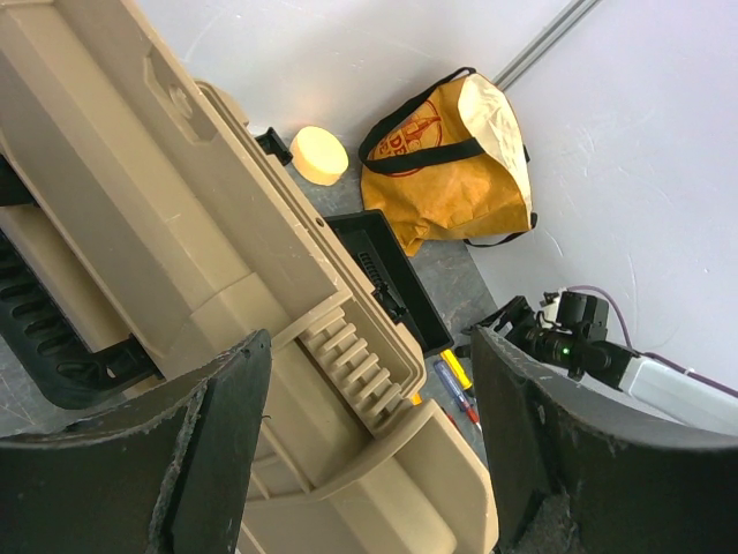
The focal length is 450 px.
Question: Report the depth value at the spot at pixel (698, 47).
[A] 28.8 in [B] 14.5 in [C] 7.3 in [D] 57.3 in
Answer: A

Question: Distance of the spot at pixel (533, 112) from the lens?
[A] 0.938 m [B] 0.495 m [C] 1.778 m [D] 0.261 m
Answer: A

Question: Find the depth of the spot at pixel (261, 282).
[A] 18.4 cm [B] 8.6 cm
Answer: A

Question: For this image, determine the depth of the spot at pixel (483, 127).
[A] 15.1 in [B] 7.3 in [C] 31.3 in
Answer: C

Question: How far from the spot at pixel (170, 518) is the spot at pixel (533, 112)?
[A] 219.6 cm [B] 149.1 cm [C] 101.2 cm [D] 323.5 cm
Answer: C

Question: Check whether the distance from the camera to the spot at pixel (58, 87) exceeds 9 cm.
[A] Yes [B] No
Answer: A

